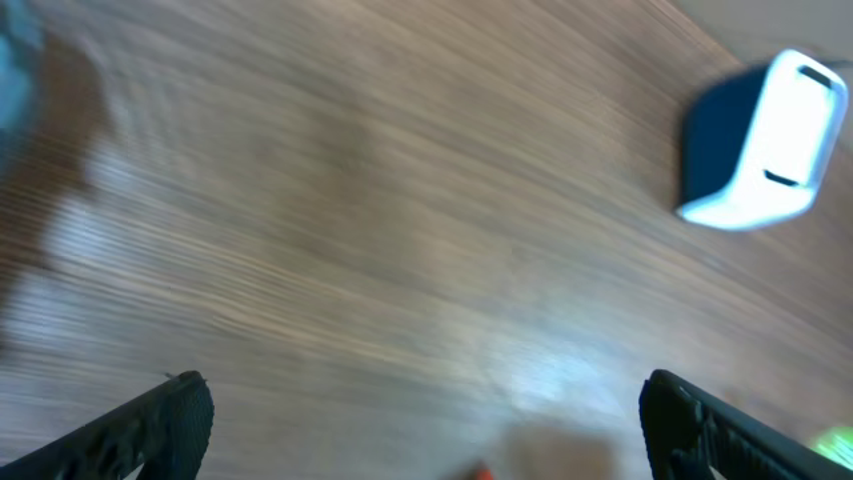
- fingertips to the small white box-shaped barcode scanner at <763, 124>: 35.0 centimeters
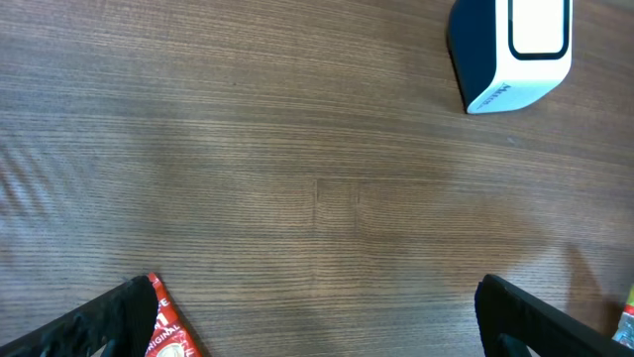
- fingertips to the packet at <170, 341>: 16.2 centimeters
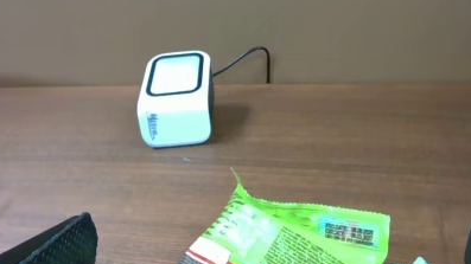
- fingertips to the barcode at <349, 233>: 17.0 centimeters
